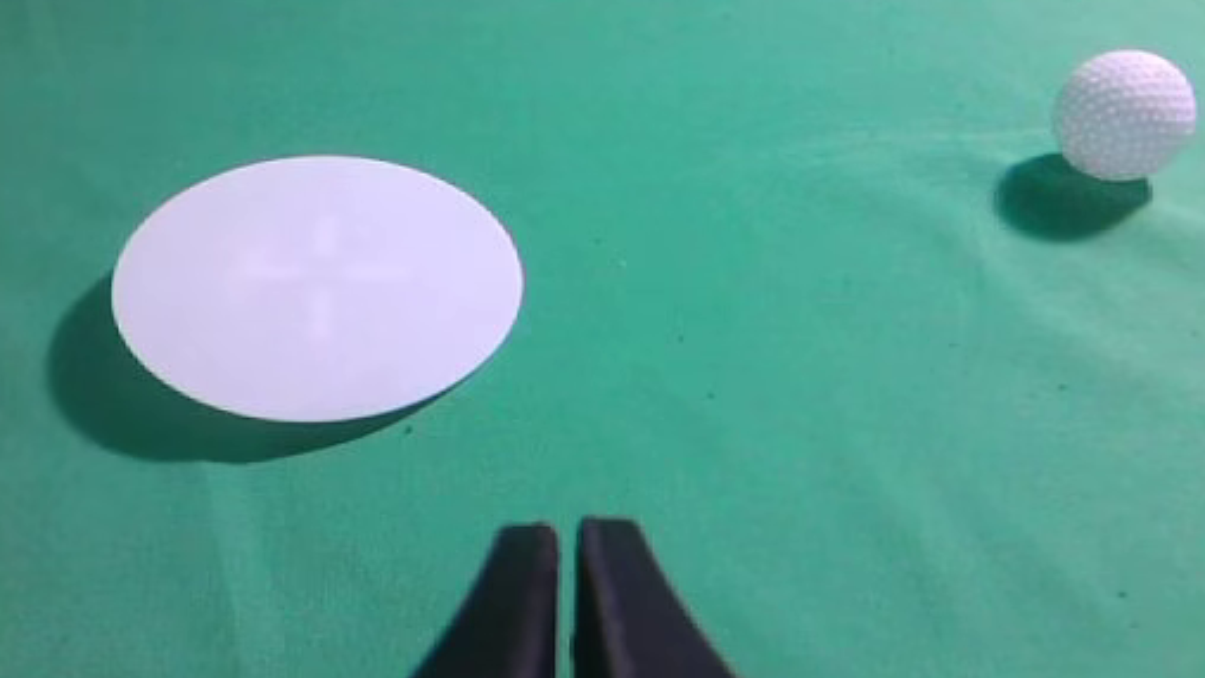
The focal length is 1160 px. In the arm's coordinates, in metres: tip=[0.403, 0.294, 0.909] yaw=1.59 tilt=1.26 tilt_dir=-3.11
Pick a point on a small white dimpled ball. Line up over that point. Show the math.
Small white dimpled ball: pixel (1127, 112)
Spot straight below the gripper: below the picture
Gap right in the picture ≈ 0.160 m
Gap up in the picture ≈ 0.230 m
Picture right, in the arm's axes = (cos(yaw), sin(yaw)) = (cos(1.59), sin(1.59)) = (-0.019, 1.000)
Picture up, in the arm's axes = (-sin(yaw), cos(yaw)) = (-1.000, -0.019)
Move = gap right · picture right + gap up · picture up = 0.160 · (-0.019, 1.000) + 0.230 · (-1.000, -0.019) = (-0.233, 0.156) m
New position = tip + move = (0.403, 0.294) + (-0.233, 0.156) = (0.170, 0.450) m
Length of the move = √((-0.233)² + 0.156²) = 0.280 m
Lined up to begin with (within 0.02 m)? 0.280 ≥ 0.02, so no
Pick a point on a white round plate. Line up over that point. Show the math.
White round plate: pixel (300, 290)
Spot straight below the gripper: below the picture
Gap right in the picture ≈ -0.084 m
Gap up in the picture ≈ 0.199 m
Picture right, in the arm's axes = (cos(yaw), sin(yaw)) = (cos(1.59), sin(1.59)) = (-0.019, 1.000)
Picture up, in the arm's axes = (-sin(yaw), cos(yaw)) = (-1.000, -0.019)
Move = gap right · picture right + gap up · picture up = -0.084 · (-0.019, 1.000) + 0.199 · (-1.000, -0.019) = (-0.197, -0.088) m
New position = tip + move = (0.403, 0.294) + (-0.197, -0.088) = (0.206, 0.206) m
Length of the move = √((-0.197)² + (-0.088)²) = 0.216 m
Lined up to begin with (within 0.02 m)? 0.216 ≥ 0.02, so no
